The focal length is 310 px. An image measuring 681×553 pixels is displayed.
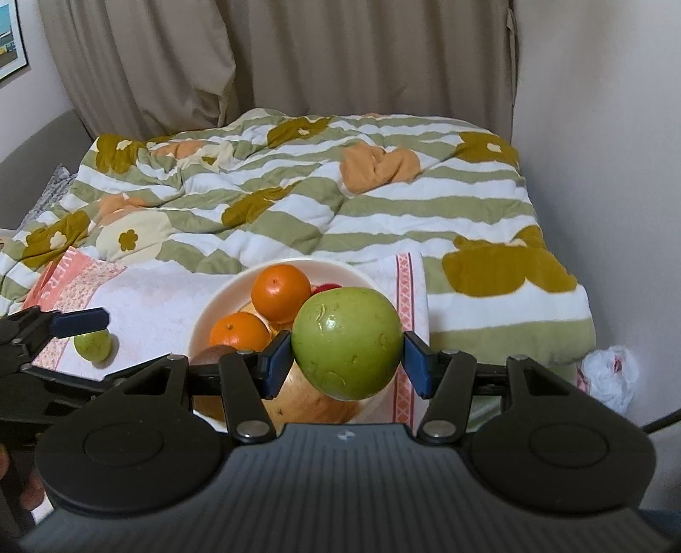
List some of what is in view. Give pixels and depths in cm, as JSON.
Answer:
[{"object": "curtain", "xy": [298, 55], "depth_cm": 112.1}, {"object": "green apple", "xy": [347, 343], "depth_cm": 11.8}]

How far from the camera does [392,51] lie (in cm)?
105.0

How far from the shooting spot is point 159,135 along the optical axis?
1.293m

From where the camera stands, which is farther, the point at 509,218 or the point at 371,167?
the point at 371,167

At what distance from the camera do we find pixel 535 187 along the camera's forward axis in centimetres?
93.6

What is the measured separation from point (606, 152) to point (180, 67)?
153.5 cm

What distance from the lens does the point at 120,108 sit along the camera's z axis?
1.192 meters

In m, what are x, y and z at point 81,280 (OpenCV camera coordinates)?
(-0.468, 0.032, 0.423)

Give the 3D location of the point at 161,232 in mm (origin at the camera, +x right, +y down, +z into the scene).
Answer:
(-498, -81, 760)

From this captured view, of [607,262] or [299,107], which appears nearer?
[607,262]

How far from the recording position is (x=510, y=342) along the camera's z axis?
0.395 metres

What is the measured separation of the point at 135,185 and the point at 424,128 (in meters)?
1.036

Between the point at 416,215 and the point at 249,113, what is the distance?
0.930m

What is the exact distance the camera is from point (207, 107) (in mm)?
1232

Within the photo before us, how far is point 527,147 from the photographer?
0.952 meters

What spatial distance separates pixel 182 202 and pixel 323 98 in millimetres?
773

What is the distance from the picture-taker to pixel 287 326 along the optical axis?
1.014ft

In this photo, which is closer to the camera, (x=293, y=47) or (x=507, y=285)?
(x=507, y=285)
